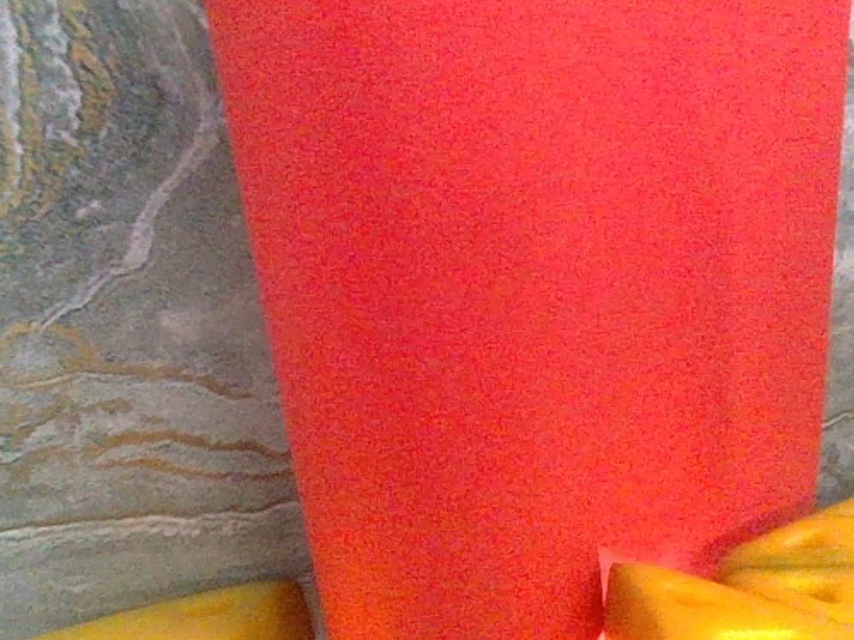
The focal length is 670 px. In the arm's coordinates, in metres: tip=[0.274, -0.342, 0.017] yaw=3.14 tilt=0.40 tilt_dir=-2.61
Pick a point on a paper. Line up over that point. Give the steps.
Paper: pixel (543, 281)
Spot straight below the gripper: (440, 602)
Error right in the image ≈ 0.012 m
Error up in the image ≈ 0.045 m
Image right, in the arm's axes = (cos(yaw), sin(yaw)) = (cos(3.14), sin(3.14)) = (-1.000, 0.002)
Image up, in the arm's axes = (-sin(yaw), cos(yaw)) = (-0.002, -1.000)
Move = error right × image right + error up × image up = 0.012 × (-1.000, 0.002) + 0.045 × (-0.002, -1.000) = (-0.012, -0.045) m
New position = tip + move = (0.274, -0.342) + (-0.012, -0.045) = (0.262, -0.387) m
Distance to move = √((-0.012)² + (-0.045)²) = 0.047 m
Lined up already (within 0.02 m)? 0.047 ≥ 0.02, so no
